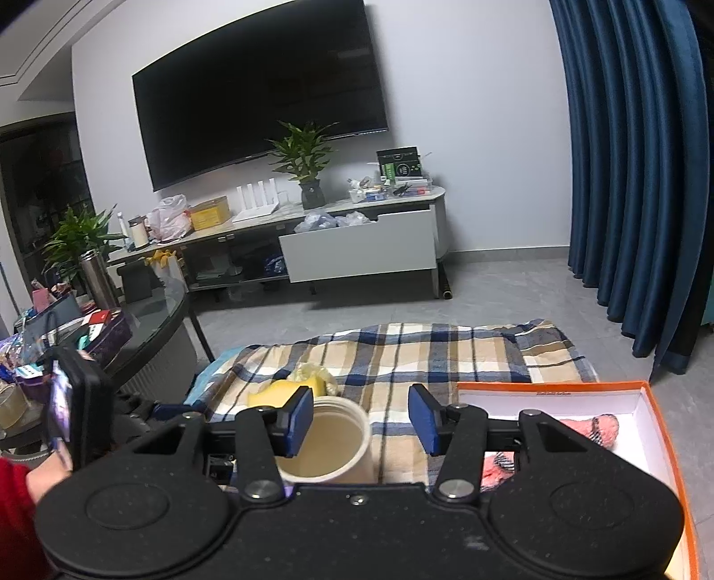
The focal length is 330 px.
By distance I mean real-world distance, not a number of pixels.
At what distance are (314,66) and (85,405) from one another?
59.64 inches

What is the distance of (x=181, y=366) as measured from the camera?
689 mm

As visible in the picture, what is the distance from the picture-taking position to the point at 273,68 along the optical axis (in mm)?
1167

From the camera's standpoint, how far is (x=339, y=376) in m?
0.440

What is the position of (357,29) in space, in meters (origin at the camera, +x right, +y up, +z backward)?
(-0.014, 1.223, -1.047)

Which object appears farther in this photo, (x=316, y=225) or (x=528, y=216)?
(x=528, y=216)

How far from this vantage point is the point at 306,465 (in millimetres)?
261

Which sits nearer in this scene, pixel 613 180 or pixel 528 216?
pixel 613 180

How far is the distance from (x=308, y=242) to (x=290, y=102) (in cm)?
69.7

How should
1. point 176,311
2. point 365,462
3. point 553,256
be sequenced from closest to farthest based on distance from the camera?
point 365,462 < point 176,311 < point 553,256

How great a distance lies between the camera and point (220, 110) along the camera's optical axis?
1283 mm

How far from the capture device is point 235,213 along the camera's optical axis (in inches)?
61.57

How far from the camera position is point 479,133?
1258 mm

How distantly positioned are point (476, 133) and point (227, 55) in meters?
1.232

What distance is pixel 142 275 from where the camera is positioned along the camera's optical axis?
2.321ft

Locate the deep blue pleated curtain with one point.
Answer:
(633, 178)

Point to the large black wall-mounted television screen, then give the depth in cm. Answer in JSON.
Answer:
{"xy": [263, 89], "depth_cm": 122.0}

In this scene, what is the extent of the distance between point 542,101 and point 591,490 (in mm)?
1638

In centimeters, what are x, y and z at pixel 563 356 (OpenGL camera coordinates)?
(26.1, -5.6, -36.9)
